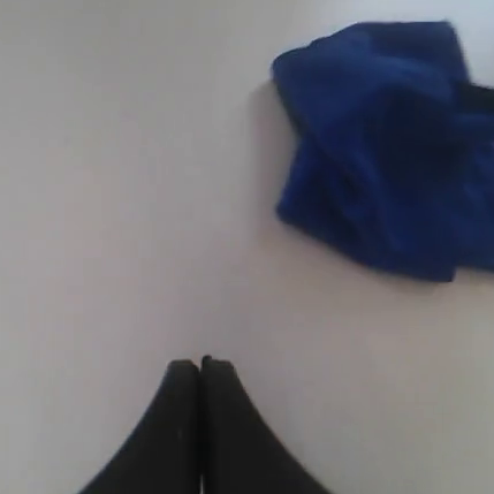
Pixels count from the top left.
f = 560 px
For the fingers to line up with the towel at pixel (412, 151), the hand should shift 15.7 centimetres to the right.
